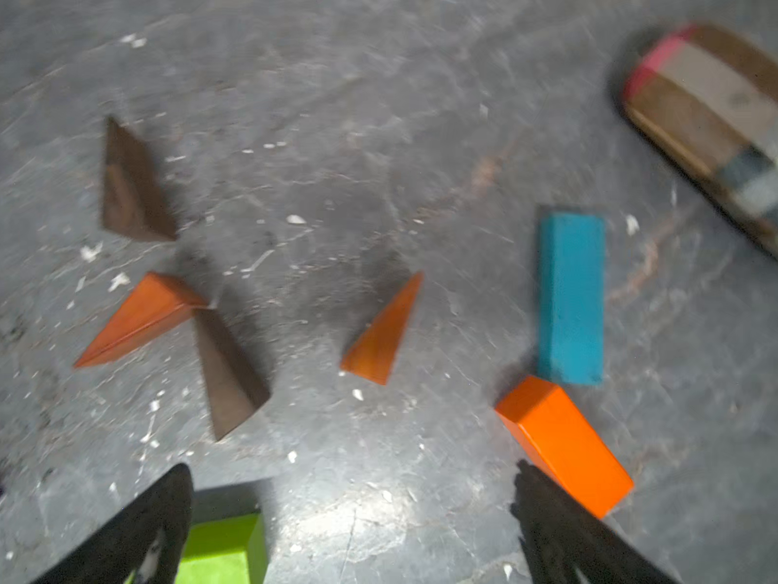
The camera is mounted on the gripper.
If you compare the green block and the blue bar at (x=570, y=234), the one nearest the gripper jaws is the green block.
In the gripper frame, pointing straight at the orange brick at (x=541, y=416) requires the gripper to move down.
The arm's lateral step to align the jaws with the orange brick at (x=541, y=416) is 9 centimeters to the right.
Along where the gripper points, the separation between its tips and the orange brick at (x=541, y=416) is 6 centimeters.
